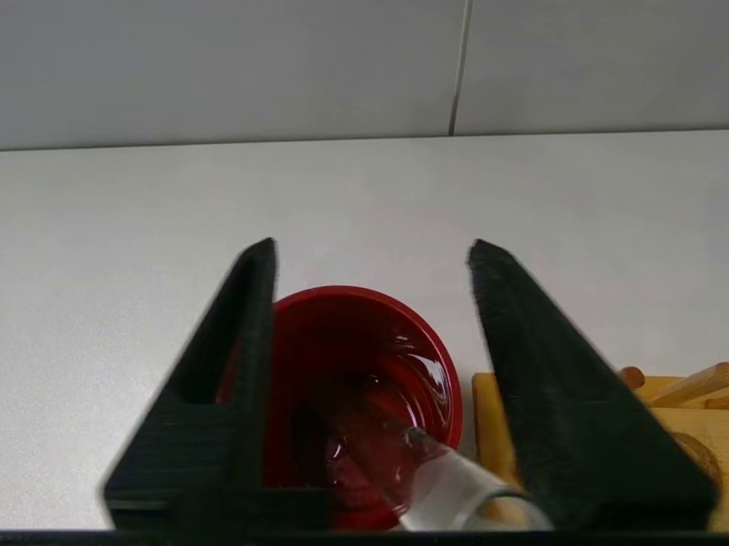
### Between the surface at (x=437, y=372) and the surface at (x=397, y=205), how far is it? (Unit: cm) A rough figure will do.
15 cm.

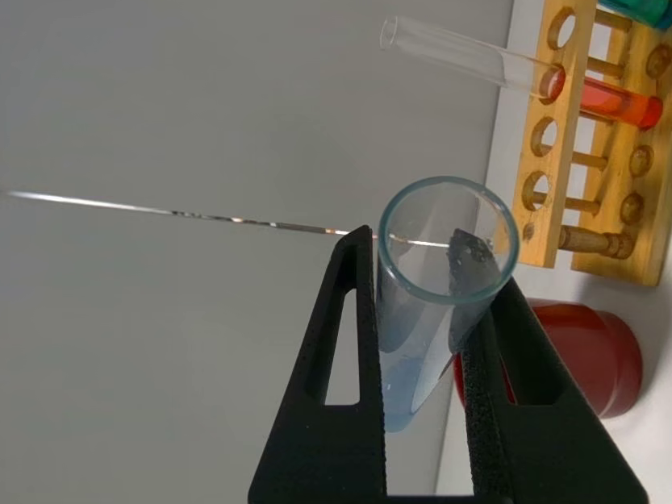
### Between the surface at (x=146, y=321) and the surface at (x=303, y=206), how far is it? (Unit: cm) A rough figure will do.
17 cm.

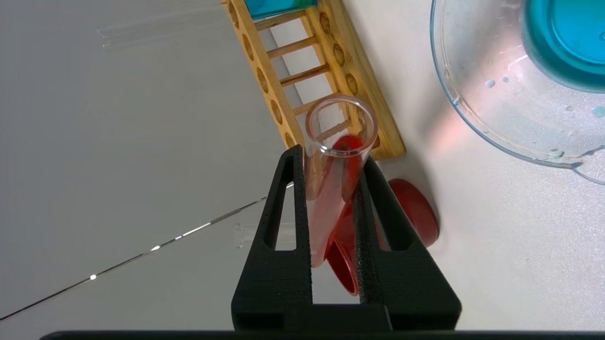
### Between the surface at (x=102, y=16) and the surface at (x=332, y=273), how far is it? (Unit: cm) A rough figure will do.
50 cm.

